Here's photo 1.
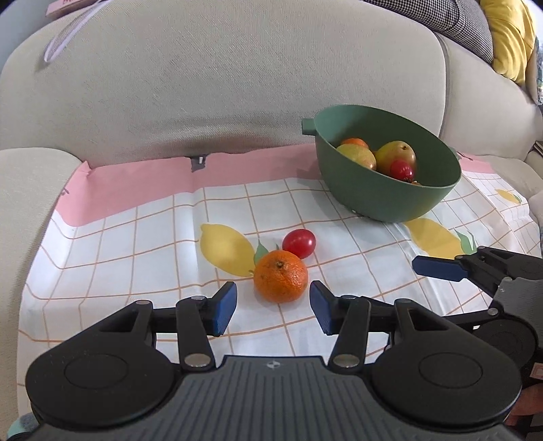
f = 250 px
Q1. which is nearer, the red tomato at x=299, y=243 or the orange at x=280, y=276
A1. orange

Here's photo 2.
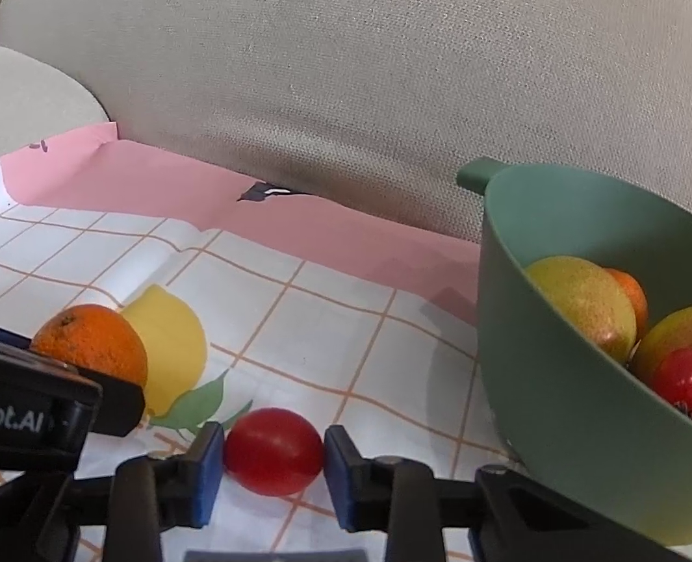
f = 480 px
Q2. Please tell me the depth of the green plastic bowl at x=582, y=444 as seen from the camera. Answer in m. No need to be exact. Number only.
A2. 0.13

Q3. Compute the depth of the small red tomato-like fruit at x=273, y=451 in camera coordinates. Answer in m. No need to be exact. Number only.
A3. 0.12

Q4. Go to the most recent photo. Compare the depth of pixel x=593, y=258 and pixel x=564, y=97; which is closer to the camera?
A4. pixel x=593, y=258

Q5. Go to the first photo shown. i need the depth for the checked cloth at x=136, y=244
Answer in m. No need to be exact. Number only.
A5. 0.24

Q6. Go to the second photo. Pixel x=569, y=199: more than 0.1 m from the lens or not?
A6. yes

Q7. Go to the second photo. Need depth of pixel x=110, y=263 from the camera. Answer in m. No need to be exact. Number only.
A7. 0.22

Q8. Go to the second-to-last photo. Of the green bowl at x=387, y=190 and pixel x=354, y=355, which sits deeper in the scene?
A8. green bowl at x=387, y=190

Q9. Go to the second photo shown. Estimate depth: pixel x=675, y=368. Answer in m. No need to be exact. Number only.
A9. 0.15

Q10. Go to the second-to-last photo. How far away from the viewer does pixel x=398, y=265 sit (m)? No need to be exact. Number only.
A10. 0.24

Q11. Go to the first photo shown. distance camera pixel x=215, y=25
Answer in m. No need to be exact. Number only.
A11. 0.28

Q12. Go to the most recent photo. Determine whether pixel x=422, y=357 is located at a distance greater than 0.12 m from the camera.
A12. yes

